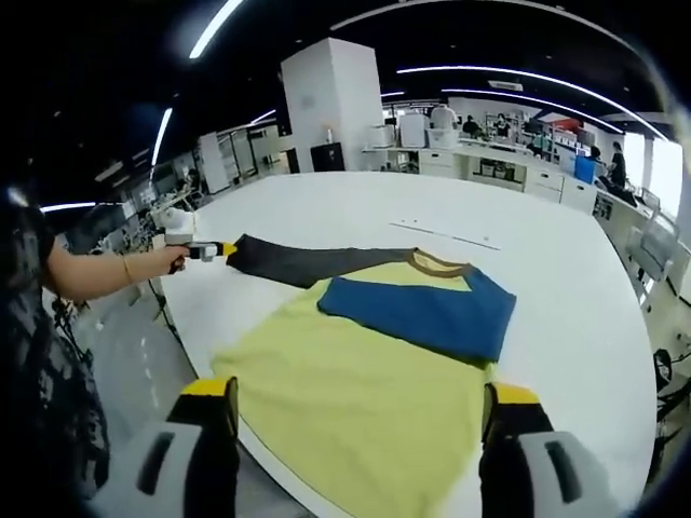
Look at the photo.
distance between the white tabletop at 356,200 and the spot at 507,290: 61.1 cm.
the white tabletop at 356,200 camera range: 80.0 cm.
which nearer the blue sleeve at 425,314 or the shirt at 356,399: The shirt.
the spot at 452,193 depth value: 75.8 cm.
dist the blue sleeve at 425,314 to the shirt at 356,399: 15.9 cm.
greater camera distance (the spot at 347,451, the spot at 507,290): The spot at 507,290.
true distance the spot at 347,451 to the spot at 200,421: 19.2 cm.
